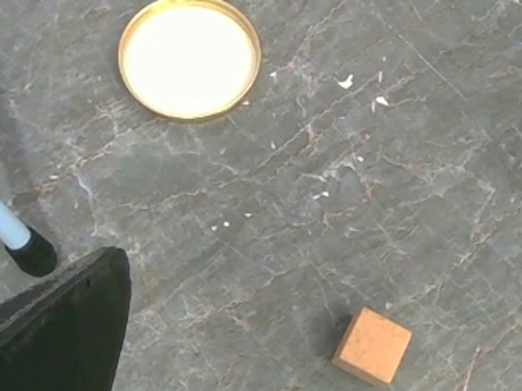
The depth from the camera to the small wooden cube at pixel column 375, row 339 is 35.4 cm.
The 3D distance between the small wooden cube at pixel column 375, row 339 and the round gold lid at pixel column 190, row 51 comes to 20.9 cm.
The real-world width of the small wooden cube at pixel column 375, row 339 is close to 3.1 cm.
